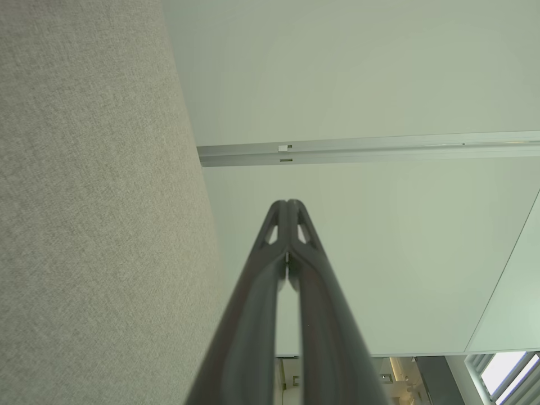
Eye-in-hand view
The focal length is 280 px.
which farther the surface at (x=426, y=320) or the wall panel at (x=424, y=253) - the surface at (x=426, y=320)
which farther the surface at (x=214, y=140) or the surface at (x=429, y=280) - the surface at (x=429, y=280)
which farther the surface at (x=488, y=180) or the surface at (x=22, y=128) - the surface at (x=488, y=180)
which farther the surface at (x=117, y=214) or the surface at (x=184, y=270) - the surface at (x=184, y=270)
